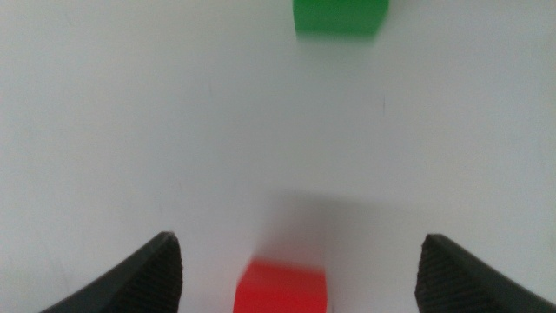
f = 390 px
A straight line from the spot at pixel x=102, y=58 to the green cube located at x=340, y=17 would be 15.9 cm long.
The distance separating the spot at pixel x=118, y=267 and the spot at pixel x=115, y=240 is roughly 18.3 cm.
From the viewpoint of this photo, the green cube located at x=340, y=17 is 22.6 cm away.
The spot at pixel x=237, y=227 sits 25.4 cm from the camera.
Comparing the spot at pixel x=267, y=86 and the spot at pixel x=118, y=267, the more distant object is the spot at pixel x=267, y=86.
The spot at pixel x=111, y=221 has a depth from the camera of 26.1 cm.
